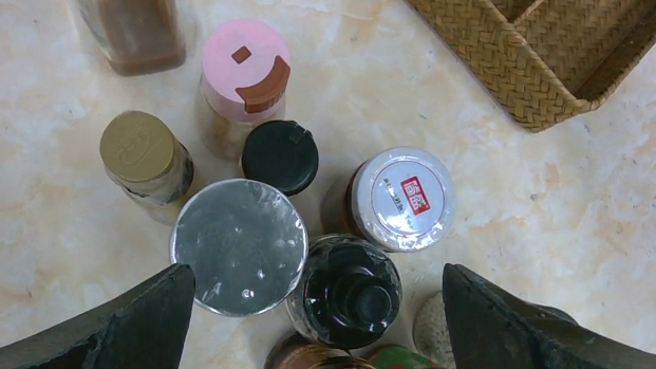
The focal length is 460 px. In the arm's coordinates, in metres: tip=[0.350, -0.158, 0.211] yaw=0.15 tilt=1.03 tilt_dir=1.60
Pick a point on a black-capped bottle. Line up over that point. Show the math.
Black-capped bottle: pixel (343, 299)
Going straight down, the gripper lands at: (296, 275)
Gap right in the picture ≈ 0.024 m
Gap up in the picture ≈ -0.011 m
Picture right, in the arm's axes = (cos(yaw), sin(yaw)) = (cos(0.15), sin(0.15)) = (0.989, 0.149)
Picture up, in the arm's axes = (-sin(yaw), cos(yaw)) = (-0.149, 0.989)
Move = gap right * picture right + gap up * picture up = 0.024 * (0.989, 0.149) + (-0.011) * (-0.149, 0.989) = (0.025, -0.007) m
Target = tip + move = (0.350, -0.158) + (0.025, -0.007) = (0.375, -0.165) m
Length of the move = sqrt(0.025^2 + (-0.007)^2) = 0.026 m
Lined up before the move (within 0.02 m)? 0.026 >= 0.02, so no
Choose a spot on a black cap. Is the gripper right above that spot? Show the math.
Black cap: pixel (279, 161)
Going straight down, the gripper lands at: (296, 275)
Gap right in the picture ≈ -0.003 m
Gap up in the picture ≈ 0.059 m
Picture right, in the arm's axes = (cos(yaw), sin(yaw)) = (cos(0.15), sin(0.15)) = (0.989, 0.149)
Picture up, in the arm's axes = (-sin(yaw), cos(yaw)) = (-0.149, 0.989)
Move = gap right * picture right + gap up * picture up = -0.003 * (0.989, 0.149) + 0.059 * (-0.149, 0.989) = (-0.012, 0.058) m
Target = tip + move = (0.350, -0.158) + (-0.012, 0.058) = (0.338, -0.100) m
Length of the move = sqrt((-0.012)^2 + 0.058^2) = 0.059 m
Lined up (within 0.02 m)? 0.059 >= 0.02, so no
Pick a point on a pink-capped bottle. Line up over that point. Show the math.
Pink-capped bottle: pixel (244, 51)
Going straight down, the gripper lands at: (296, 275)
Gap right in the picture ≈ -0.023 m
Gap up in the picture ≈ 0.116 m
Picture right, in the arm's axes = (cos(yaw), sin(yaw)) = (cos(0.15), sin(0.15)) = (0.989, 0.149)
Picture up, in the arm's axes = (-sin(yaw), cos(yaw)) = (-0.149, 0.989)
Move = gap right * picture right + gap up * picture up = -0.023 * (0.989, 0.149) + 0.116 * (-0.149, 0.989) = (-0.040, 0.111) m
Target = tip + move = (0.350, -0.158) + (-0.040, 0.111) = (0.310, -0.047) m
Length of the move = sqrt((-0.040)^2 + 0.111^2) = 0.118 m
Lined up before the move (within 0.02 m)? 0.118 >= 0.02, so no
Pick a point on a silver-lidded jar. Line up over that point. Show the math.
Silver-lidded jar: pixel (238, 233)
Going straight down, the gripper lands at: (296, 275)
Gap right in the picture ≈ -0.025 m
Gap up in the picture ≈ 0.017 m
Picture right, in the arm's axes = (cos(yaw), sin(yaw)) = (cos(0.15), sin(0.15)) = (0.989, 0.149)
Picture up, in the arm's axes = (-sin(yaw), cos(yaw)) = (-0.149, 0.989)
Move = gap right * picture right + gap up * picture up = -0.025 * (0.989, 0.149) + 0.017 * (-0.149, 0.989) = (-0.027, 0.013) m
Target = tip + move = (0.350, -0.158) + (-0.027, 0.013) = (0.323, -0.145) m
Length of the move = sqrt((-0.027)^2 + 0.013^2) = 0.030 m
Lined up before the move (within 0.02 m)? 0.030 >= 0.02, so no
